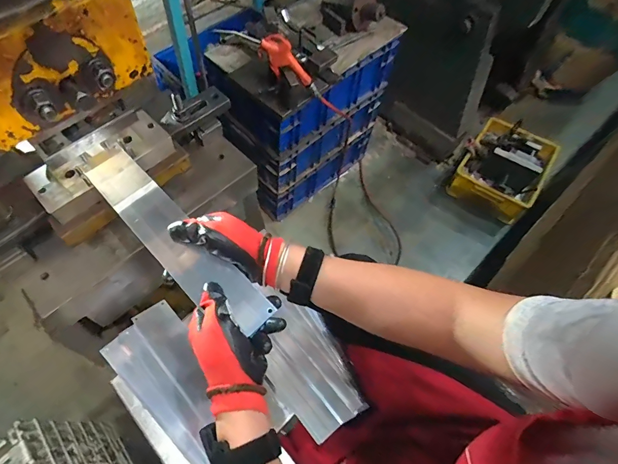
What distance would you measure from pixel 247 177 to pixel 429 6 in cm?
100.6

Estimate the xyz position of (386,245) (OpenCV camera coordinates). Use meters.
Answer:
(0.262, 0.047, 1.311)

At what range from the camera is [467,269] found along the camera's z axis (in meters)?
1.268

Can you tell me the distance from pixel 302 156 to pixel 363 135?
0.336 m

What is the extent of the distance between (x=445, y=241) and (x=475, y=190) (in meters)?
0.194

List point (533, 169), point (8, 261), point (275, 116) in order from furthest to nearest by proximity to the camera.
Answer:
point (533, 169)
point (275, 116)
point (8, 261)

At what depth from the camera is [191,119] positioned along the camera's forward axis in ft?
1.782

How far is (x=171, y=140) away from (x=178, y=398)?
375mm

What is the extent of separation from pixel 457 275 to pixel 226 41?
1.006 m

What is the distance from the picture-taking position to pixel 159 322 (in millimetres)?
572

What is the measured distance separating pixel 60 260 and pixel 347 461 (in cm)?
48.4

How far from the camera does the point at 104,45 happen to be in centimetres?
31.3

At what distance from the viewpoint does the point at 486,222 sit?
1.310 m

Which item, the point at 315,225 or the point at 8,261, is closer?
the point at 8,261

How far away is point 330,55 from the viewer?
2.915ft

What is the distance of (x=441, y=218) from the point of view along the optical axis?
133.7 cm

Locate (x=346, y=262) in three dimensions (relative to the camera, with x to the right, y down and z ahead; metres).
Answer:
(0.040, 0.034, 0.411)

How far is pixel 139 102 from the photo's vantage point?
1.811 ft

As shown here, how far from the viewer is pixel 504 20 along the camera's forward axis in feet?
3.560

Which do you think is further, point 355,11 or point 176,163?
point 355,11

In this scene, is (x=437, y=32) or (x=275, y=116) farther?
(x=437, y=32)

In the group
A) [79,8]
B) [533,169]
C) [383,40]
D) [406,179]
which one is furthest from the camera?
[406,179]

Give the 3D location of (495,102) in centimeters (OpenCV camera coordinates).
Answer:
(69.9, -49.3, 148.1)
